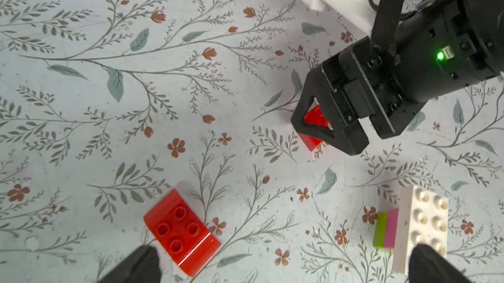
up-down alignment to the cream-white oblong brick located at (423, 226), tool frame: Down by 3.4 inches.
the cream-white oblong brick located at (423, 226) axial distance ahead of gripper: 3.5 inches.
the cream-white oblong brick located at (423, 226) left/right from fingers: Right by 4.1 inches.
